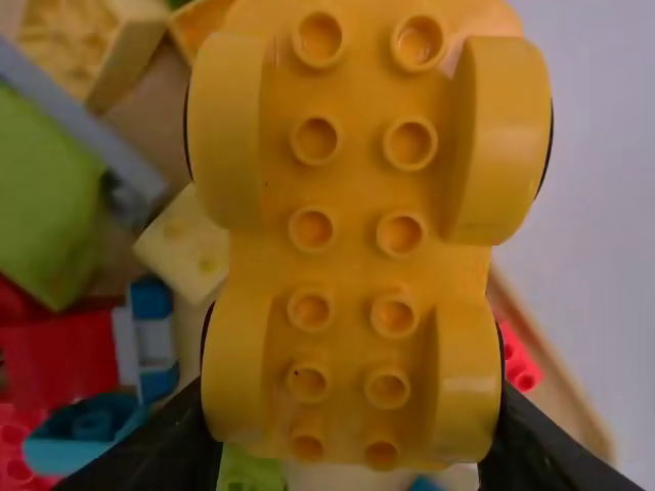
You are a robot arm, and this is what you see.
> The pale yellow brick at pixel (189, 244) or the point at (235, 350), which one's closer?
point at (235, 350)
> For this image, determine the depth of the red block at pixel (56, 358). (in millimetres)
143
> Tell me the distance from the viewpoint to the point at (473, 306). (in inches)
3.1
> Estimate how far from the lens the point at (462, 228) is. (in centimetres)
7.0
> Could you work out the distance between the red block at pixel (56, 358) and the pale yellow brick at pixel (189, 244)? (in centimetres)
6.4
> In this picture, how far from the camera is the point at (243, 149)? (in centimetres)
6.4
